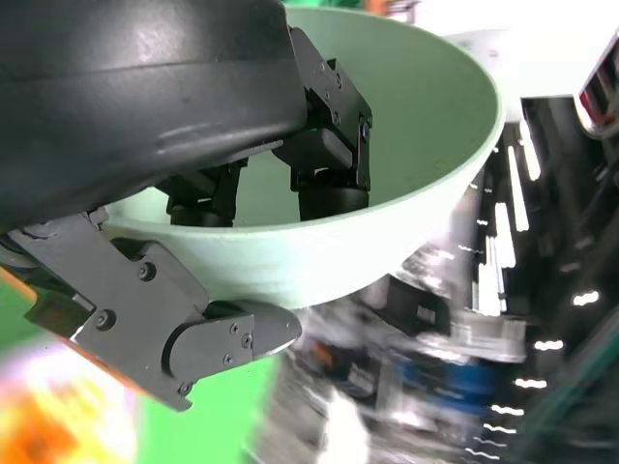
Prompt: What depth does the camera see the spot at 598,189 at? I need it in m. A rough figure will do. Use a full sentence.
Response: From the lens, the spot at 598,189 is about 3.5 meters away.

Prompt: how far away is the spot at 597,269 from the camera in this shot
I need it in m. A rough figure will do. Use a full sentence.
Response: From the viewpoint of this photo, the spot at 597,269 is 3.4 meters away.

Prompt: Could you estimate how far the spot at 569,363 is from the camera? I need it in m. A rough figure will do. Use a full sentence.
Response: The camera depth at the spot at 569,363 is 3.5 meters.

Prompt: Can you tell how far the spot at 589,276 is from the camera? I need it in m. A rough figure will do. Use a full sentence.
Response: The range from the camera to the spot at 589,276 is 3.5 meters.

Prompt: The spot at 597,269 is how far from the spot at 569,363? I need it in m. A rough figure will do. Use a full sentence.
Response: From the spot at 569,363 to the spot at 597,269 it is 0.9 meters.

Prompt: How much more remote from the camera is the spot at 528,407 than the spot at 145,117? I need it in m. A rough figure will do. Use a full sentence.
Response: The offset in depth of the spot at 528,407 relative to the spot at 145,117 is 3.5 meters.

